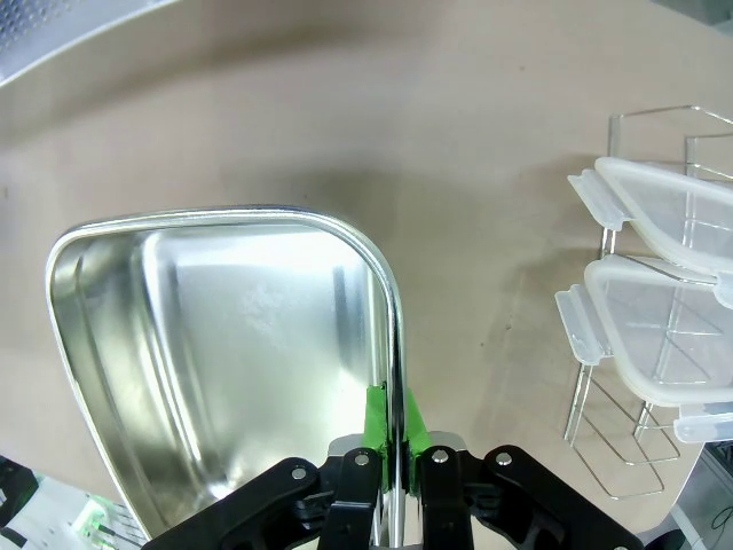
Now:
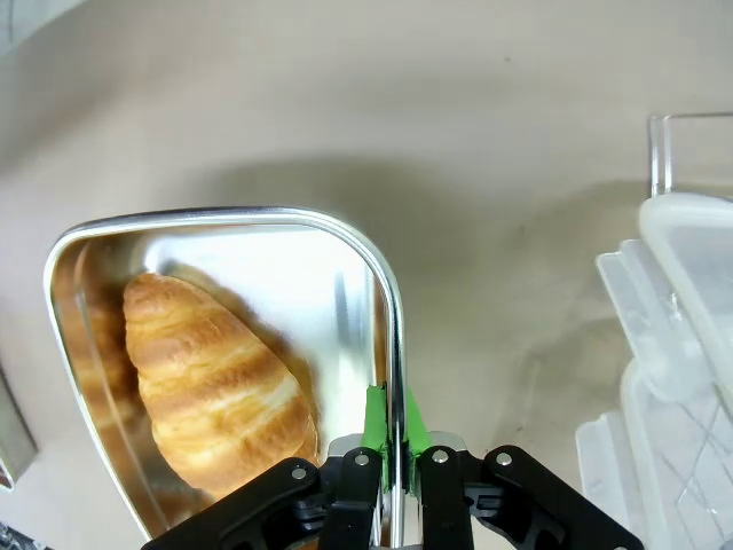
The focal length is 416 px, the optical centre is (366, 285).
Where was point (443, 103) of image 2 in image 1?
[479, 90]
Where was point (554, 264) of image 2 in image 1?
[540, 203]
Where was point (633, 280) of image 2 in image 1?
[588, 185]
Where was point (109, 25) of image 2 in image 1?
out of view
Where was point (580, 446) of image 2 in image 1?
[558, 302]
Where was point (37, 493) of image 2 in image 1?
[43, 400]
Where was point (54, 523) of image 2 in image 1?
[51, 436]
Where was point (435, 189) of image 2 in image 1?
[467, 142]
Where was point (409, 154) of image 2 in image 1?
[453, 117]
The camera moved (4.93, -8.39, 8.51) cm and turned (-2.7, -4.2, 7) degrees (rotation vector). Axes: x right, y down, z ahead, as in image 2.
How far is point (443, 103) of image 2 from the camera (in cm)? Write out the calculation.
Match in image 1: (479, 90)
Lens distortion: too large to triangulate
Depth by eye ≈ 18.4 cm
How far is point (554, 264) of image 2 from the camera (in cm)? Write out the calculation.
Match in image 1: (540, 203)
Lens distortion: too large to triangulate
Depth by eye ≈ 20.1 cm
